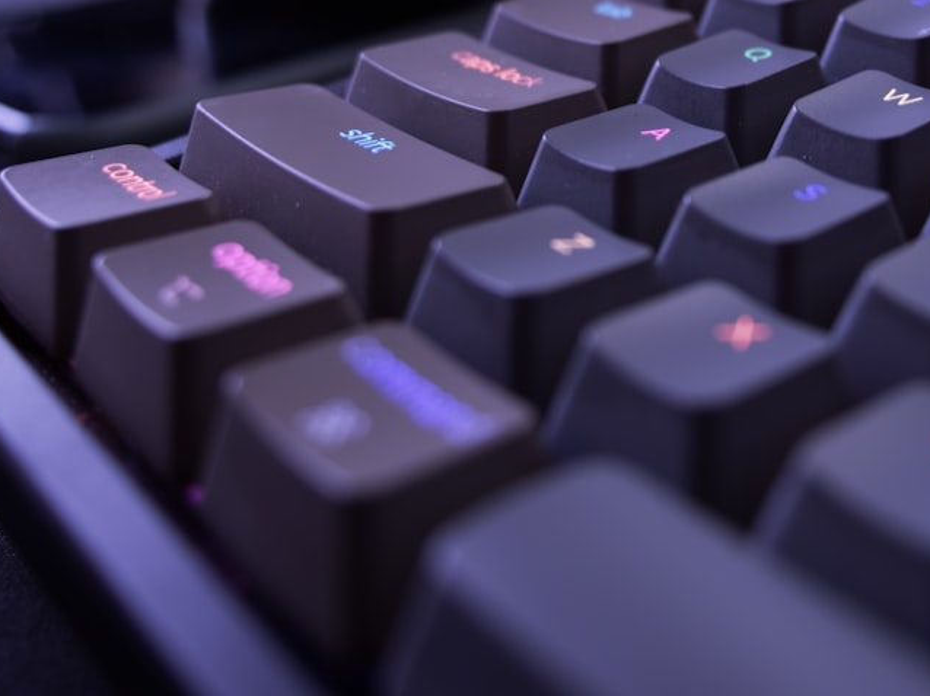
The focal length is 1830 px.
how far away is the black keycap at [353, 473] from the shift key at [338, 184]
43 mm

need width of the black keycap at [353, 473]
22 mm

